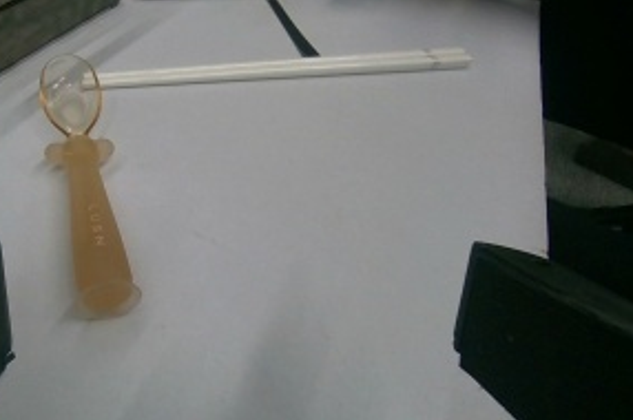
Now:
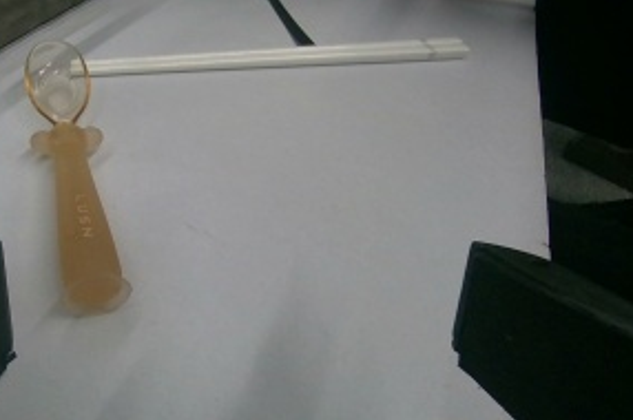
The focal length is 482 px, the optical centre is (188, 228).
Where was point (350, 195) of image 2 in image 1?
[353, 203]
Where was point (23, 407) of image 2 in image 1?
[40, 405]
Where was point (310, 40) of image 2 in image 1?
[315, 52]
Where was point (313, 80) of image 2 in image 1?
[317, 90]
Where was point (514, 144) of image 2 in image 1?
[515, 152]
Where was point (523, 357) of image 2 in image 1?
on the gripper
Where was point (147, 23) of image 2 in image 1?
[156, 35]
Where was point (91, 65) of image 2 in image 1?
[103, 78]
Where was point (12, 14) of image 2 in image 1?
[27, 29]
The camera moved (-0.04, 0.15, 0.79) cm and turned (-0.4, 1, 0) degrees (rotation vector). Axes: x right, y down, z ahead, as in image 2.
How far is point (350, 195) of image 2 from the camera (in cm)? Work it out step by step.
Match in image 1: (353, 203)
Lens distortion: small
Corrected for the turn = (353, 203) rotated by (0.4, -1, 0) degrees = (344, 200)
Parallax in x = 344 - 350 = -6 px, too small to triangulate
Estimated depth ~ 20.5 cm
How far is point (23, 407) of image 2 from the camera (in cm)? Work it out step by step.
Match in image 1: (40, 405)
Lens distortion: small
Corrected for the turn = (40, 405) rotated by (0.4, -1, 0) degrees = (31, 402)
Parallax in x = 31 - 23 = 8 px, too small to triangulate
Estimated depth ~ 13.0 cm
